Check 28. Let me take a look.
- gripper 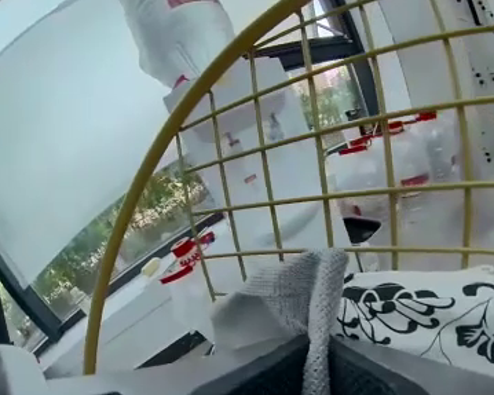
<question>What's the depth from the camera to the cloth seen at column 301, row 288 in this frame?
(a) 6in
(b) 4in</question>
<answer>(b)</answer>
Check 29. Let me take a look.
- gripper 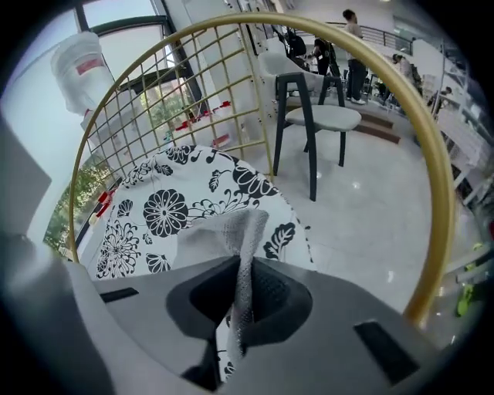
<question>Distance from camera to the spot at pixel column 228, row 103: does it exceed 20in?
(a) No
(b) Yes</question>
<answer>(b)</answer>
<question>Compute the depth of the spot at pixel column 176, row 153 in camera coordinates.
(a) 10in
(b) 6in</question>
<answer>(b)</answer>
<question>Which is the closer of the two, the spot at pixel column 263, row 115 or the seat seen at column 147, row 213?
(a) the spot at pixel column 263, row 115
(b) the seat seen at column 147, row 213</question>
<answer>(b)</answer>
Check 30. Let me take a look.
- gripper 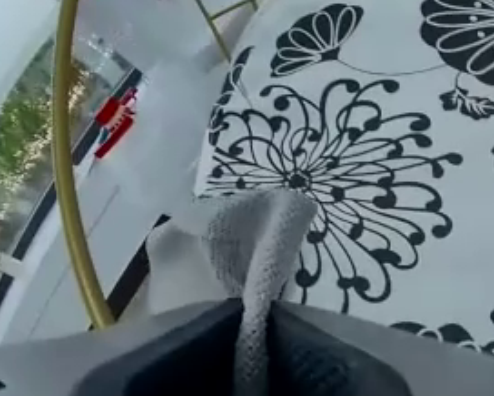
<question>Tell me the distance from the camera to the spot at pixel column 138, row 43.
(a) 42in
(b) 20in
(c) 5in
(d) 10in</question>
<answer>(b)</answer>
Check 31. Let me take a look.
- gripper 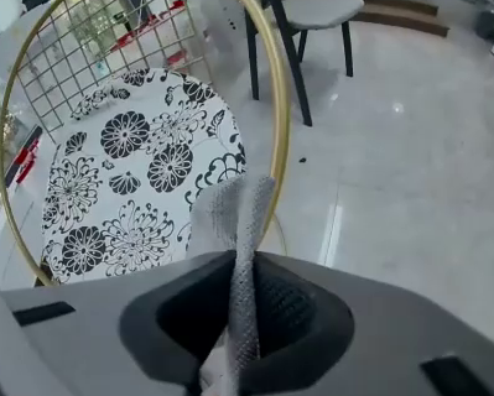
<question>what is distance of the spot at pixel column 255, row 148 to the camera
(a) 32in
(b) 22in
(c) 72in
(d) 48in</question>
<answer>(a)</answer>
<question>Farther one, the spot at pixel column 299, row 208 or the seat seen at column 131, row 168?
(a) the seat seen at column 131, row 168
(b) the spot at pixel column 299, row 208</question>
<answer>(b)</answer>
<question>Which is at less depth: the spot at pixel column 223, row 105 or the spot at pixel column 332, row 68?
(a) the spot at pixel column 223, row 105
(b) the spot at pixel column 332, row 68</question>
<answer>(a)</answer>
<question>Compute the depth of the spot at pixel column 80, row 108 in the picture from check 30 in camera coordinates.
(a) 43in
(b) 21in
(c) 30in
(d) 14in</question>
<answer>(a)</answer>
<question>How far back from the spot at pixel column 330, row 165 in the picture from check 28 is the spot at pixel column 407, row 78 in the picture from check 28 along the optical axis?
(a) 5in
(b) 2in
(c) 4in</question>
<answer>(a)</answer>
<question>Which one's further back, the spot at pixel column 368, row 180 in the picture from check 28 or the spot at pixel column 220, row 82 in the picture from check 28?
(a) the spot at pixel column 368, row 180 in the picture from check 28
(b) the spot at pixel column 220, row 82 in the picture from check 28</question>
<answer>(a)</answer>
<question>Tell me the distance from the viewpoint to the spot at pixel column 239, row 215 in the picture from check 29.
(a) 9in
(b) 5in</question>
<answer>(b)</answer>
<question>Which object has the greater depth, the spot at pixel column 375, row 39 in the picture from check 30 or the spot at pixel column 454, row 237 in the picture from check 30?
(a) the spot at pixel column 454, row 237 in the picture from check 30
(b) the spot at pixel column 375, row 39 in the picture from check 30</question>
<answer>(b)</answer>
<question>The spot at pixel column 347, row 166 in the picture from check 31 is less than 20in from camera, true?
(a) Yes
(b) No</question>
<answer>(b)</answer>
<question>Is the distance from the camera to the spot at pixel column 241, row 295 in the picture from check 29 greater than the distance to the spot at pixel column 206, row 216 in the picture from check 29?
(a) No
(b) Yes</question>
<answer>(a)</answer>
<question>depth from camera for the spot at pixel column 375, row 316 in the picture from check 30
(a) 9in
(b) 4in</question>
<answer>(b)</answer>
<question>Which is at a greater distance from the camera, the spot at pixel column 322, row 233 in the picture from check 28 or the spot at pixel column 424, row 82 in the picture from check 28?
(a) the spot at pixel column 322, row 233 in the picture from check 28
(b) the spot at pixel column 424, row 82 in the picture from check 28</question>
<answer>(b)</answer>
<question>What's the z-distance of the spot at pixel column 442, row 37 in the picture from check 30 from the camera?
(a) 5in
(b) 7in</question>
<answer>(a)</answer>
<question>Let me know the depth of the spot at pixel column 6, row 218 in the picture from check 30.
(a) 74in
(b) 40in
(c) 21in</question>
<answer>(b)</answer>
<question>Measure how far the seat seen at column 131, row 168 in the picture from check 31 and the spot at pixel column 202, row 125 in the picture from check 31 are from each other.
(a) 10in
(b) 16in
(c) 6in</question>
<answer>(c)</answer>
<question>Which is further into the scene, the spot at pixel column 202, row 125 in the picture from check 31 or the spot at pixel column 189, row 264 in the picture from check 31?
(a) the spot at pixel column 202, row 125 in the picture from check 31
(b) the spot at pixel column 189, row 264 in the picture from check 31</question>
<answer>(a)</answer>
